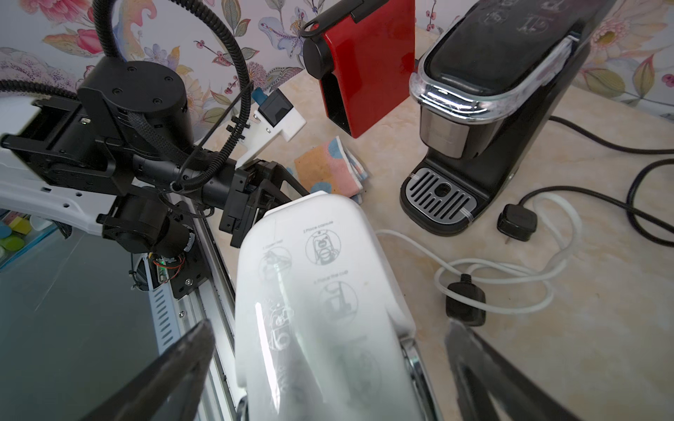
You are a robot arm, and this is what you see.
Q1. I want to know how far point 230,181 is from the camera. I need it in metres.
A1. 0.244 metres.

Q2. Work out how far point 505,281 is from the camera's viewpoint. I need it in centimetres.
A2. 31.9 centimetres.

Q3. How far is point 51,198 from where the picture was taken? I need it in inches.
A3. 11.5 inches.

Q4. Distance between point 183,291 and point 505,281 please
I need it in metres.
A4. 0.512 metres.

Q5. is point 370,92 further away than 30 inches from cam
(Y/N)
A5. N.

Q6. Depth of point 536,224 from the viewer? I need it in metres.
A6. 0.312 metres.

